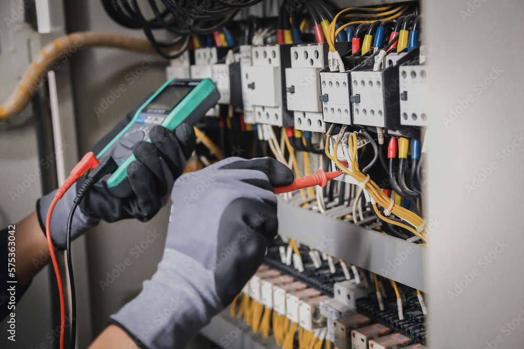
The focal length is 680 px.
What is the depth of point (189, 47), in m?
1.100
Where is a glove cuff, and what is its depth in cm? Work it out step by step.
Pixel: (63, 216)
Endpoints: (42, 196), (80, 234)
Apparent span = sqrt((80 - 42)^2 + (234 - 196)^2) = 54 px
Real span ≈ 7.1 cm
Distance = focal length * real span / apparent span = 680 * 7.1 / 54 = 89.4 cm
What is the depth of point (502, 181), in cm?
54.4
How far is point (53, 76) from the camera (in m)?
1.017
